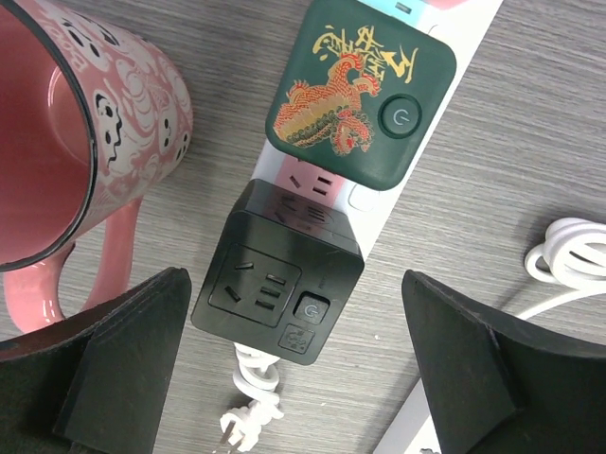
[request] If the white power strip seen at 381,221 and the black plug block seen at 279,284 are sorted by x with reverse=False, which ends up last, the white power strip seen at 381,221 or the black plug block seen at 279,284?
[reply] the white power strip
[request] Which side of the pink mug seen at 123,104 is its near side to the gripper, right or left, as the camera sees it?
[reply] right
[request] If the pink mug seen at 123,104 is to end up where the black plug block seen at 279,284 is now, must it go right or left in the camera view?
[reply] right
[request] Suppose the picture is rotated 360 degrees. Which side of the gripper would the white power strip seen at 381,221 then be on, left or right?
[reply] right
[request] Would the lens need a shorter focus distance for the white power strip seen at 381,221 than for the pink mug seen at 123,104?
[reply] no
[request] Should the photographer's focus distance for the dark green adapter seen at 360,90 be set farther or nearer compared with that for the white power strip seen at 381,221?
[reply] nearer
